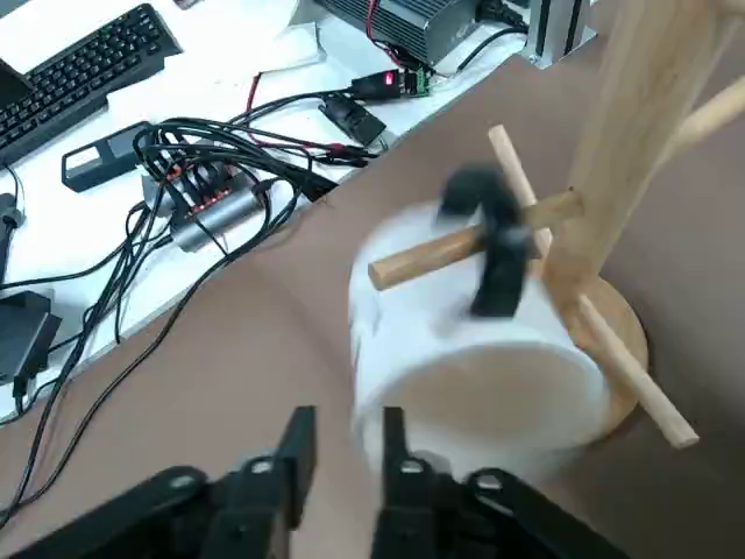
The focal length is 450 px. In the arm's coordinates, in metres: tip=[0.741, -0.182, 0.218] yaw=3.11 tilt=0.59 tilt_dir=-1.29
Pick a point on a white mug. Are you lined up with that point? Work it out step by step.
White mug: at (495, 393)
Going straight down, the gripper lands at: (365, 439)
Error right in the image ~ 0.051 m
Error up in the image ~ 0.020 m
Image right, in the arm's axes = (cos(yaw), sin(yaw)) = (cos(3.11), sin(3.11)) = (-1.000, 0.032)
Image up, in the arm's axes = (-sin(yaw), cos(yaw)) = (-0.032, -1.000)
Move = error right * image right + error up * image up = 0.051 * (-1.000, 0.032) + 0.020 * (-0.032, -1.000) = (-0.052, -0.018) m
Goal = tip + move = (0.741, -0.182) + (-0.052, -0.018) = (0.689, -0.200) m
Distance to move = sqrt((-0.052)**2 + (-0.018)**2) = 0.055 m
Lined up (within 0.02 m)? 0.055 >= 0.02, so no
